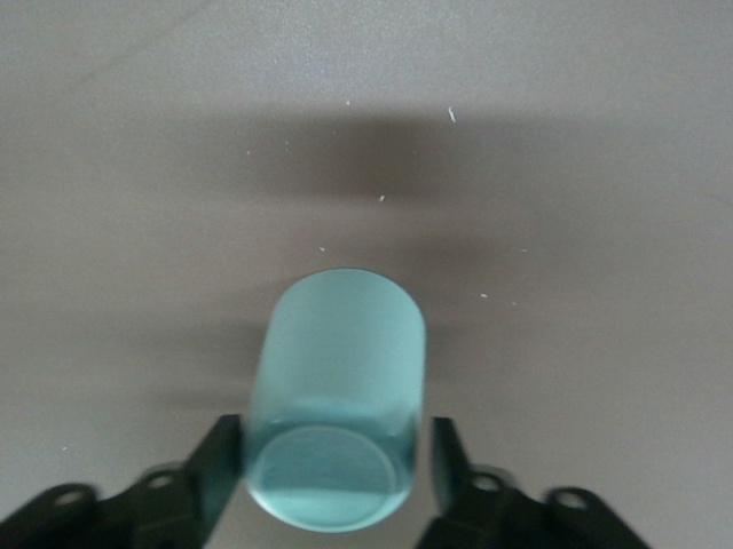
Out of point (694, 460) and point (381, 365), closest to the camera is point (381, 365).
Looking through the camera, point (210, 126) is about 6.9 inches away.
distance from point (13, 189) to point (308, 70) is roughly 5.4 inches
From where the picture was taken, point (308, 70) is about 6.6 inches away.
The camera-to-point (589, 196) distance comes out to 7.2 inches.
